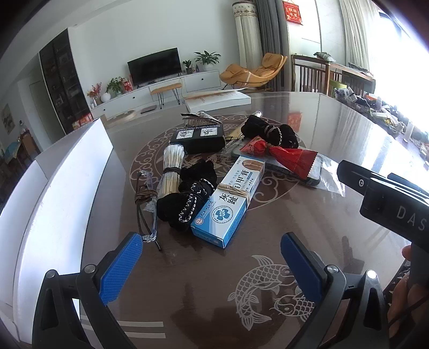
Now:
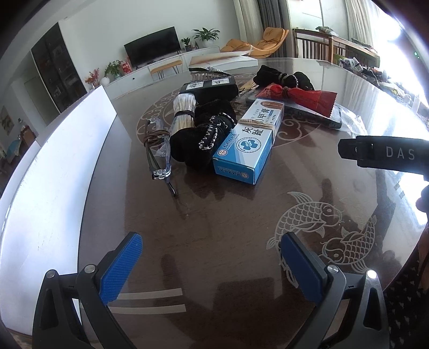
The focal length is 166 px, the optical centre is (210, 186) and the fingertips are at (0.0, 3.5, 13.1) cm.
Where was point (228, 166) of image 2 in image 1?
[202, 233]
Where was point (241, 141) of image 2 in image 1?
[216, 210]
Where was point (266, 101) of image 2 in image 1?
[248, 160]
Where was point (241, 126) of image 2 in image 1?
[219, 192]
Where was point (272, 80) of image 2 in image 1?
[258, 132]
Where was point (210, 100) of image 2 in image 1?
[198, 150]
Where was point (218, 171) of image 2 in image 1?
[196, 234]
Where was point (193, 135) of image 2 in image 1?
[175, 204]
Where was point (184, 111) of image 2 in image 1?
[171, 168]
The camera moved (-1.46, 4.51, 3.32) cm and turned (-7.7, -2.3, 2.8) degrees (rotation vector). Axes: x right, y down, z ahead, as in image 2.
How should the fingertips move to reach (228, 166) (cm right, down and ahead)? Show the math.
Same point in image 1: (202, 233)
Lens distortion: small
Without the rotation = (202, 233) rotated by (7.7, 2.3, -2.8) degrees = (211, 210)
Parallax in y = 210 - 166 = 44 px
Pixels from centre = 210 - 186 = 24 px
Depth = (focal length * move down - pixels from centre * move ahead) / parallax = (166 * 4.51 - 24 * 3.32) / 44 = (748.66 - 79.68) / 44 = 668.98 / 44 = 15.2 cm
Right of the camera = (x - centre x) * depth / focal length = (228 - 210) * 15.2 / 166 = 1.6 cm
Down from the camera = (y - centre y) * depth / focal length = (166 - 186) * 15.2 / 166 = -1.8 cm
From the fingertips = (right, down, depth) - fingertips = (1.6, -1.8, 15.2) - (0.0, 3.5, 13.1) = (1.6, -5.3, 2.1) cm
Would the fingertips close on that exact spot? no
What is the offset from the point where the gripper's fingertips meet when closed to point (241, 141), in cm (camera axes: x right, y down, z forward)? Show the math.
Same point in image 1: (216, 210)
Lens distortion: small
Without the rotation = (216, 210) rotated by (7.7, 2.3, -2.8) degrees = (223, 187)
Parallax in y = 187 - 141 = 46 px
Pixels from centre = 187 - 186 = 1 px
Depth = (focal length * move down - pixels from centre * move ahead) / parallax = (166 * 4.51 - 1 * 3.32) / 46 = (748.66 - 3.32) / 46 = 745.34 / 46 = 16.2 cm
Right of the camera ~ 3.2 cm
Down from the camera ~ -4.5 cm
From the fingertips = (right, down, depth) - fingertips = (3.2, -4.5, 16.2) - (0.0, 3.5, 13.1) = (3.2, -8.0, 3.1) cm
Would the fingertips close on that exact spot? no
